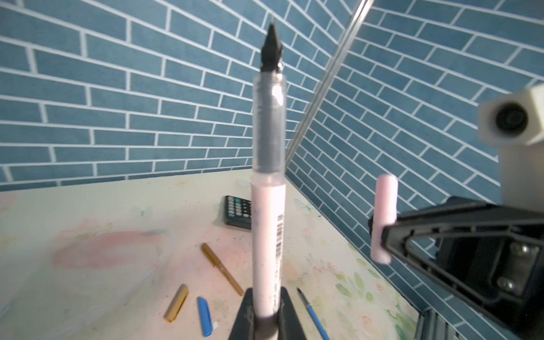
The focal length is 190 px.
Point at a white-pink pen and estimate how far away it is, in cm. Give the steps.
Position in the image: (267, 235)
Opposite edges: (251, 181), (286, 182)
Size in the image = √((286 − 251)² + (182 − 181)²) = 35 px
True size ≈ 1.2 cm
Distance from the camera = focal length × true size ÷ size in the image = 190 × 1.2 ÷ 35 = 6.5 cm
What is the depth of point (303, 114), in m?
0.822
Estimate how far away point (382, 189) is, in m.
0.128
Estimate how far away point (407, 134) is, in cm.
60.0
